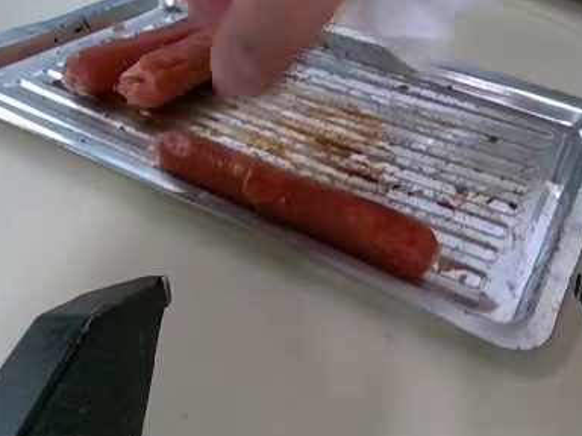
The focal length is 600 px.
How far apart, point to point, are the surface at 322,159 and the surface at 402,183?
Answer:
about 3.1 cm
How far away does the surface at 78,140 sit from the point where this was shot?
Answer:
about 21.8 cm
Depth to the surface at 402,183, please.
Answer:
about 21.2 cm
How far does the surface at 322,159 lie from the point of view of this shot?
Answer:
about 22.2 cm
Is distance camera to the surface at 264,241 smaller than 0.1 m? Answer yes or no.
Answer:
no
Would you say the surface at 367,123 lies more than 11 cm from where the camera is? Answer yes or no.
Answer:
yes
